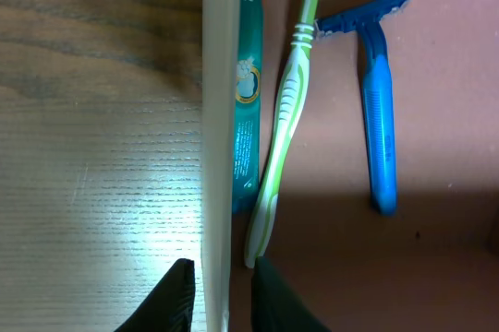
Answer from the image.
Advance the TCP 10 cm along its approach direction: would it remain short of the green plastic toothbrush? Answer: no
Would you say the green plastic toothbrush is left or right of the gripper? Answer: right
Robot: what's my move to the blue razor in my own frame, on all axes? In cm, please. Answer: right: 6.7 cm / up: 7.3 cm / forward: 8.3 cm
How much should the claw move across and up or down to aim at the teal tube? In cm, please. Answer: right: 1.6 cm / up: 5.3 cm
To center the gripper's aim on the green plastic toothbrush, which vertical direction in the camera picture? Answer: up
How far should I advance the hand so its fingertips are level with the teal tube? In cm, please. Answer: 7.4 cm
